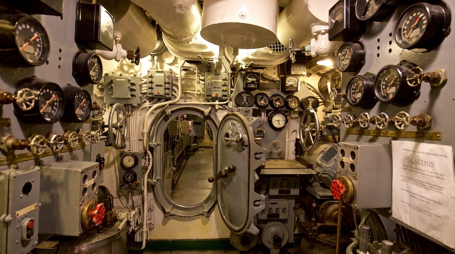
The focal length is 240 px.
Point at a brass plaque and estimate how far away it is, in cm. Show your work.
Pixel: (397, 134)
Endpoints: (345, 131), (440, 136)
Apparent size = √((440 − 345)² + (136 − 131)²) = 95 px
Physical size ≈ 40.3 cm
Distance from the camera = focal length × physical size / apparent size = 240 × 40.3 / 95 = 101.8 cm
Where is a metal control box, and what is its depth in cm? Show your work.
Pixel: (66, 195)
Endpoints: (54, 233), (78, 161)
Apparent size = √((78 − 54)² + (233 − 161)²) = 76 px
Physical size ≈ 33.2 cm
Distance from the camera = focal length × physical size / apparent size = 240 × 33.2 / 76 = 104.8 cm
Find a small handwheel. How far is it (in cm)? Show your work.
Pixel: (117, 126)
Endpoints: (117, 103), (117, 149)
Apparent size = 149 − 103 = 46 px
Physical size ≈ 37.4 cm
Distance from the camera = focal length × physical size / apparent size = 240 × 37.4 / 46 = 195.1 cm
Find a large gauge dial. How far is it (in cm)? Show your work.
Pixel: (43, 101)
Endpoints: (29, 77), (52, 123)
Apparent size = √((52 − 29)² + (123 − 77)²) = 51 px
Physical size ≈ 21.1 cm
Distance from the camera = focal length × physical size / apparent size = 240 × 21.1 / 51 = 99.3 cm
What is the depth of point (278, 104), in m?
2.48
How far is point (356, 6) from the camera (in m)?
1.20
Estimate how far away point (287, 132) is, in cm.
264.8
